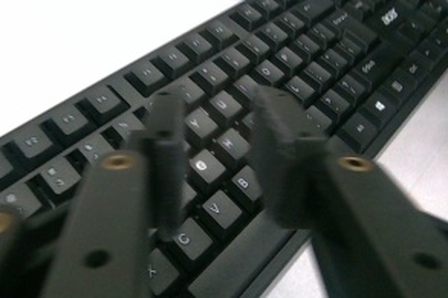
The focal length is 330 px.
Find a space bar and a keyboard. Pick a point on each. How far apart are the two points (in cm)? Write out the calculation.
Space bar: at (228, 275), depth ≈ 13.3 cm
Keyboard: at (343, 37), depth ≈ 22.2 cm
Offset across the image ≈ 15.2 cm
Depth offset = 22.2 - 13.3 = 8.9 cm
Total distance = sqrt(offset across the image^2 + depth offset^2) = sqrt(15.2^2 + 8.9^2) = 17.6 cm
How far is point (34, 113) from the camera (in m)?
0.179
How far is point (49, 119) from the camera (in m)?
0.155
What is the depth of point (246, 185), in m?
0.152
